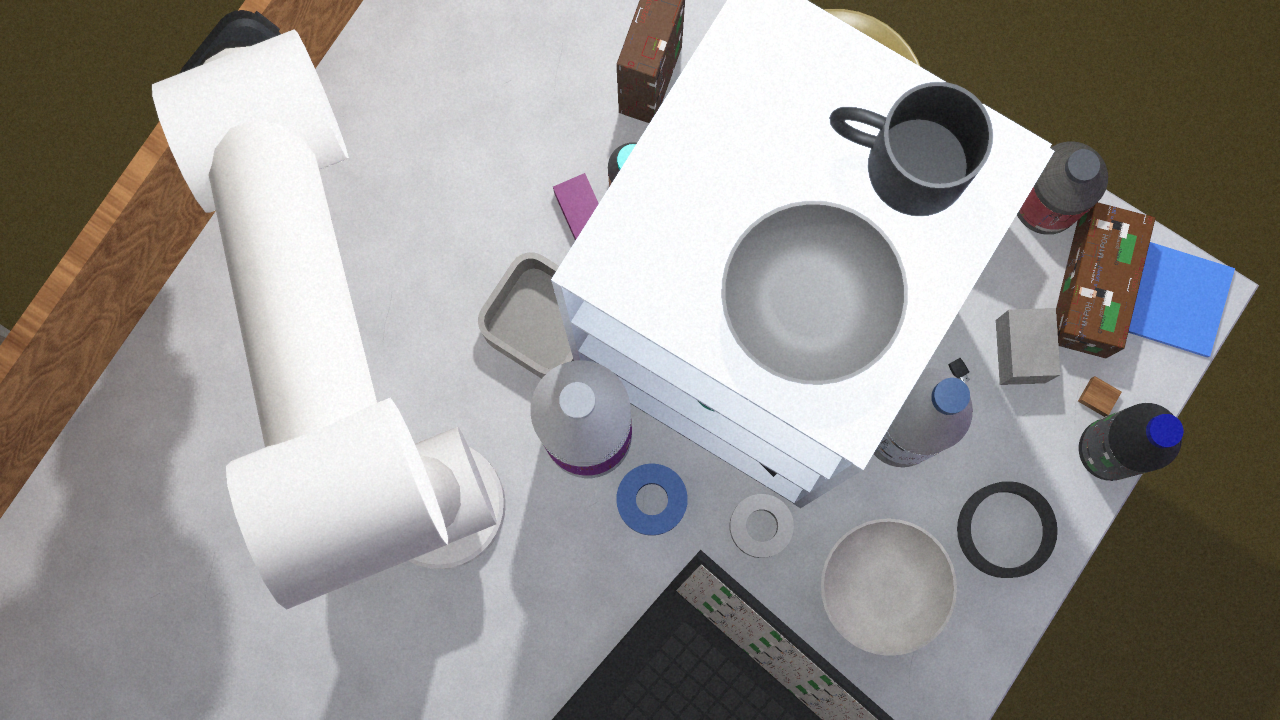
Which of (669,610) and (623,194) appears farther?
(669,610)

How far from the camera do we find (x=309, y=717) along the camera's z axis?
178.5 centimetres

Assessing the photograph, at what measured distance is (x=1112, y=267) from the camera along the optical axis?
1770 millimetres

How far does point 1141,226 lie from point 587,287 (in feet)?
2.319

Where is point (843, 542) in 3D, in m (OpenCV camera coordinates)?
(0.200, 0.179, 1.782)

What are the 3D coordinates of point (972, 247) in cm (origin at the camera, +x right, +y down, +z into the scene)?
(24.2, -8.2, 131.7)

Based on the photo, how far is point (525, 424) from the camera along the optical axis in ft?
5.982

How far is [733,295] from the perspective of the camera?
1291 millimetres

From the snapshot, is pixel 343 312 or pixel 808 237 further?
pixel 808 237

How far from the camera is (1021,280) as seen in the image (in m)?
1.842

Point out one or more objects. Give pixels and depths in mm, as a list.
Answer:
- plug [959,370]: 1822 mm
- bottle [583,418]: 1526 mm

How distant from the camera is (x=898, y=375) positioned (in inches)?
51.36

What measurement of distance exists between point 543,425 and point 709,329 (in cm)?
30.6

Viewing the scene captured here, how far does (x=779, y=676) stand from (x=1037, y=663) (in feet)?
3.326

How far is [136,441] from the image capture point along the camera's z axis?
1.822 m

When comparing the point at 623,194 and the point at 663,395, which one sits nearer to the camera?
the point at 623,194

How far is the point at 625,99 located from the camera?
1.806 metres

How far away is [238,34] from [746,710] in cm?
82.4
